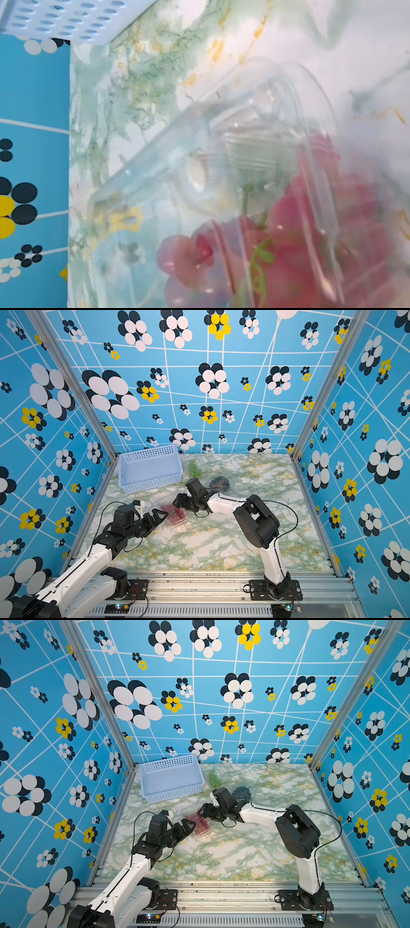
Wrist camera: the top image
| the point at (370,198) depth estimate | 12.0 cm |
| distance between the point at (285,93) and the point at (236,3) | 6.4 cm |
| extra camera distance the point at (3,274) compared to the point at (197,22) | 29.8 cm |
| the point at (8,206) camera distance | 51.6 cm |
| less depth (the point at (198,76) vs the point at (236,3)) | the point at (236,3) |
